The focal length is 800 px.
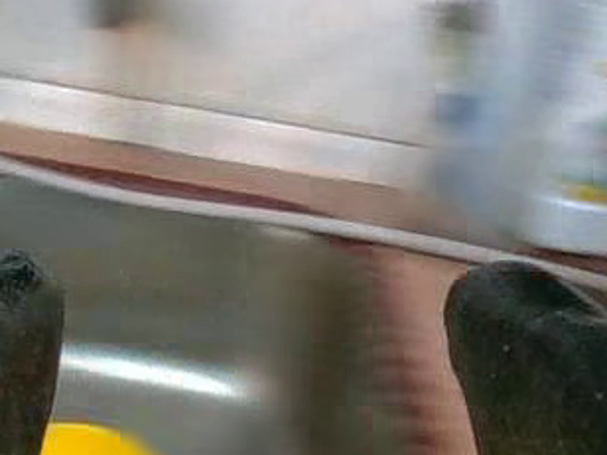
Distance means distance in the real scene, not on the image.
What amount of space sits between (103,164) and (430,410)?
0.312 metres

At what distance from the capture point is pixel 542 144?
561mm

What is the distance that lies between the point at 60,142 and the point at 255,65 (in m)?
0.159

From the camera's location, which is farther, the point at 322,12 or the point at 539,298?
the point at 322,12

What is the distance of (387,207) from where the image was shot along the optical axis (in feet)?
1.934

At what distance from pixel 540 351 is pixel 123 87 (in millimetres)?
555

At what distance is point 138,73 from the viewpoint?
596 millimetres

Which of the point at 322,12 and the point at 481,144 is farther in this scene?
the point at 322,12

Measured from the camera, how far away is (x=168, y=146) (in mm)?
617

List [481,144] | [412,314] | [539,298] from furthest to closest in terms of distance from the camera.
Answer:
[481,144], [412,314], [539,298]

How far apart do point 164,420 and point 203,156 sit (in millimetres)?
205

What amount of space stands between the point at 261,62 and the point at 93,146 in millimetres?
143

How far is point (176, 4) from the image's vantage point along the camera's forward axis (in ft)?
1.895

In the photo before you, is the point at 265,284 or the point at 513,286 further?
the point at 265,284

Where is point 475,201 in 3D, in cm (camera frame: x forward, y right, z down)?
(52.6, 10.7, -1.7)

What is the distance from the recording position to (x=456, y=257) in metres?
0.525

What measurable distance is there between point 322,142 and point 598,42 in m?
0.201

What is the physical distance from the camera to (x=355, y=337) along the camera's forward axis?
458 mm

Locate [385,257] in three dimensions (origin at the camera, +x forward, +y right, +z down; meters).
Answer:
(0.513, 0.049, 0.018)

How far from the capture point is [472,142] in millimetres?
514

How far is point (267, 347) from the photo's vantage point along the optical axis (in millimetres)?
563

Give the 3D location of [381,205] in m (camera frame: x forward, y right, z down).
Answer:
(0.592, 0.054, -0.016)

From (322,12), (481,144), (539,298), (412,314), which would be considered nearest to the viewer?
(539,298)
